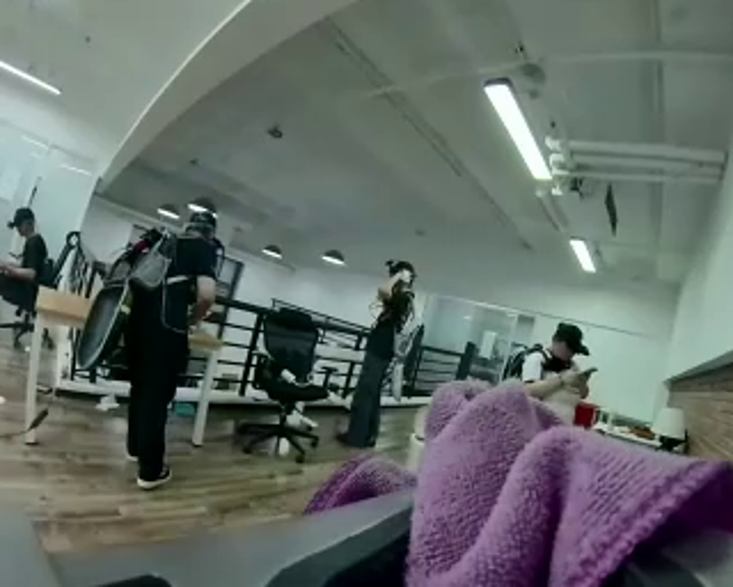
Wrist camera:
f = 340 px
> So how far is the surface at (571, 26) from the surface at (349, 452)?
Approximately 3.66 m.
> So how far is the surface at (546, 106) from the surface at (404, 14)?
Approximately 1.31 m.
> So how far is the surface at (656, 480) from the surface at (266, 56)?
Approximately 3.89 m.
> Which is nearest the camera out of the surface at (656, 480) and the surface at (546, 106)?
The surface at (656, 480).
